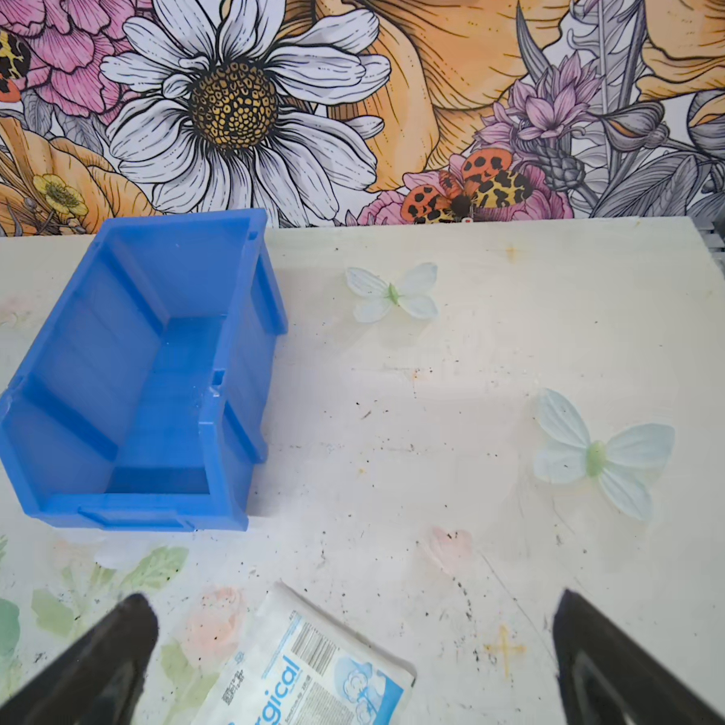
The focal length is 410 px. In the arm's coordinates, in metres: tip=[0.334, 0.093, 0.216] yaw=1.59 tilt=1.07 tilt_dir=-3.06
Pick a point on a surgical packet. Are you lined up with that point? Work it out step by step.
Surgical packet: at (304, 675)
Going straight down, the gripper lands at: (383, 654)
Gap right in the picture ≈ -0.051 m
Gap up in the picture ≈ -0.010 m
Picture right, in the arm's axes = (cos(yaw), sin(yaw)) = (cos(1.59), sin(1.59)) = (-0.019, 1.000)
Picture up, in the arm's axes = (-sin(yaw), cos(yaw)) = (-1.000, -0.019)
Move = gap right * picture right + gap up * picture up = -0.051 * (-0.019, 1.000) + (-0.010) * (-1.000, -0.019) = (0.011, -0.051) m
Goal = tip + move = (0.334, 0.093) + (0.011, -0.051) = (0.345, 0.042) m
Length of the move = sqrt(0.011^2 + (-0.051)^2) = 0.052 m
Lined up (within 0.02 m)? 0.052 >= 0.02, so no
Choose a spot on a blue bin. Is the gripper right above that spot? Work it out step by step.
Blue bin: at (127, 416)
Going straight down, the gripper lands at: (383, 654)
Gap right in the picture ≈ -0.226 m
Gap up in the picture ≈ 0.175 m
Picture right, in the arm's axes = (cos(yaw), sin(yaw)) = (cos(1.59), sin(1.59)) = (-0.019, 1.000)
Picture up, in the arm's axes = (-sin(yaw), cos(yaw)) = (-1.000, -0.019)
Move = gap right * picture right + gap up * picture up = -0.226 * (-0.019, 1.000) + 0.175 * (-1.000, -0.019) = (-0.171, -0.229) m
Goal = tip + move = (0.334, 0.093) + (-0.171, -0.229) = (0.163, -0.136) m
Length of the move = sqrt((-0.171)^2 + (-0.229)^2) = 0.286 m
Lined up (within 0.02 m)? 0.286 >= 0.02, so no
